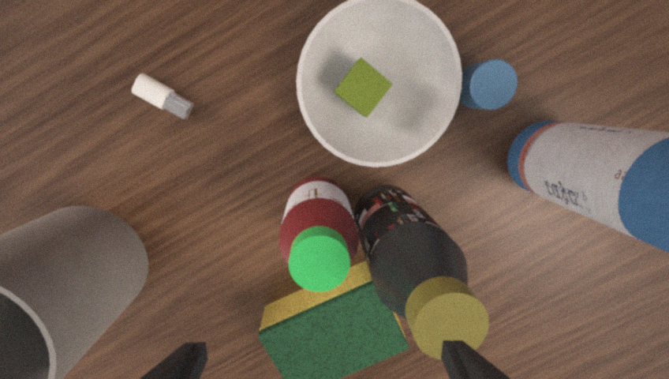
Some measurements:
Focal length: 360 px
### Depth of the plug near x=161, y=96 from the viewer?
234 millimetres.

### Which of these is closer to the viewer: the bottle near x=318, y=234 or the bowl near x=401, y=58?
The bottle.

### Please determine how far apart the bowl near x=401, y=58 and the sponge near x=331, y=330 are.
193 millimetres.

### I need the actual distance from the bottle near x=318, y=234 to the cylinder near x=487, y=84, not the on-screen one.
147 millimetres.

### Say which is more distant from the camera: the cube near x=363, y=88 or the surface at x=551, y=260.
The surface at x=551, y=260.

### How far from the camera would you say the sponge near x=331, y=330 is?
253 millimetres.

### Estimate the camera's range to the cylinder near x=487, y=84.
228 millimetres.

